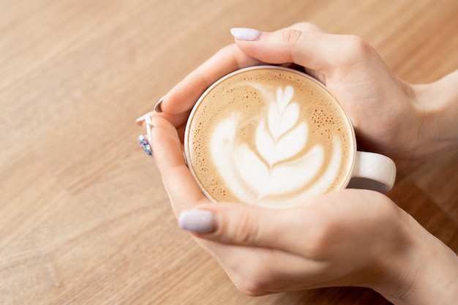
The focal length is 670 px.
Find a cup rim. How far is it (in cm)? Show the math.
Location: (263, 67)
Opposite edges: (186, 123), (350, 120)
Span in the image = sqrt((350 - 186)**2 + (123 - 120)**2) = 164 px
True span ~ 9.1 cm
Depth = focal length * true span / span in the image = 670 * 9.1 / 164 = 37.2 cm
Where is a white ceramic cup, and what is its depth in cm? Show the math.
Location: (360, 164)
Opposite edges: (189, 118), (395, 172)
Span in the image = sqrt((395 - 189)**2 + (172 - 118)**2) = 213 px
True span ~ 11.8 cm
Depth = focal length * true span / span in the image = 670 * 11.8 / 213 = 37.1 cm
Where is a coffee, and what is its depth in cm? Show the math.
Location: (269, 140)
Opposite edges: (186, 134), (354, 144)
Span in the image = sqrt((354 - 186)**2 + (144 - 134)**2) = 168 px
True span ~ 9.5 cm
Depth = focal length * true span / span in the image = 670 * 9.5 / 168 = 37.9 cm
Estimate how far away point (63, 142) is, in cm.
45.4
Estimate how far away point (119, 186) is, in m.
0.442
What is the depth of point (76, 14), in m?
0.495
